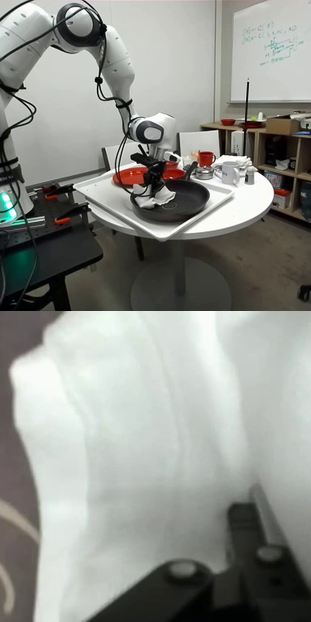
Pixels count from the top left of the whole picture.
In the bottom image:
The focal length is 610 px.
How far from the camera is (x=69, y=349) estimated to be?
0.162 meters

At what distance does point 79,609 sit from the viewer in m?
0.168

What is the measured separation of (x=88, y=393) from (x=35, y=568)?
57 mm

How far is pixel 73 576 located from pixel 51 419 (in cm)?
4.4

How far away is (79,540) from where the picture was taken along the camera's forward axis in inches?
6.70

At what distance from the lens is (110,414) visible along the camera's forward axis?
16.3 cm

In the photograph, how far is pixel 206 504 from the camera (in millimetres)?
158

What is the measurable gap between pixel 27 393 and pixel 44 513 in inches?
1.30

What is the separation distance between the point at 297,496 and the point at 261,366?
34 millimetres

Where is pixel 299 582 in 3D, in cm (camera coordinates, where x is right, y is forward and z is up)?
(2.7, 11.3, -2.2)

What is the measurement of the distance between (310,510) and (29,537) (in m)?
0.089

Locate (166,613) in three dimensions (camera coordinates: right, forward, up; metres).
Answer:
(0.002, 0.107, -0.026)

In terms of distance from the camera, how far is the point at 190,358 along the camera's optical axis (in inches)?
6.14

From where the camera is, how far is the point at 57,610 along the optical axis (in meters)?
0.172

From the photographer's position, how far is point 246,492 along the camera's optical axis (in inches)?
6.10

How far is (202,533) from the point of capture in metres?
0.159

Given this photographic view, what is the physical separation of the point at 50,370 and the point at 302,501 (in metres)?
0.076

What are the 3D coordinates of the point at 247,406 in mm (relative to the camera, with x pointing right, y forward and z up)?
(23, 149, 15)
